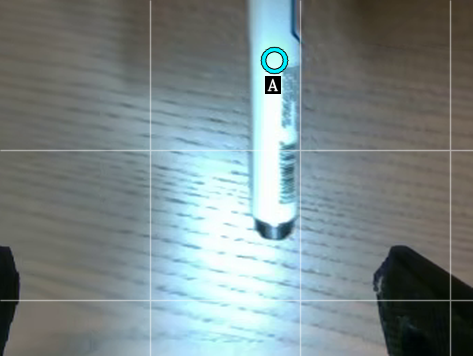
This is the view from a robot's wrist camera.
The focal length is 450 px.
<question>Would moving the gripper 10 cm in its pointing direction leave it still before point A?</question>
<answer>No</answer>
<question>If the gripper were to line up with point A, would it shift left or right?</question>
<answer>right</answer>
